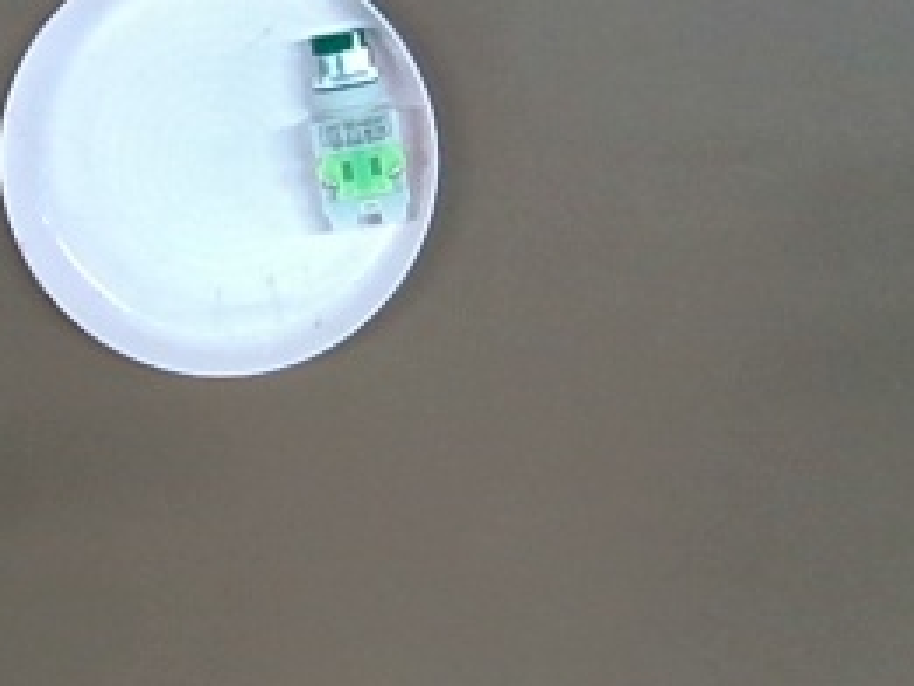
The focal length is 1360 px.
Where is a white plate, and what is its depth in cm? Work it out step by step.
Position in the image: (159, 190)
Opposite edges: (1, 157), (435, 157)
Span in the image = 435 - 1 = 434 px
True span ≈ 18.4 cm
Depth = focal length * true span / span in the image = 1360 * 18.4 / 434 = 57.7 cm
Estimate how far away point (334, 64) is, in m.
0.56
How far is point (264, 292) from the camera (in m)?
0.60
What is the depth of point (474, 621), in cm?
62.8
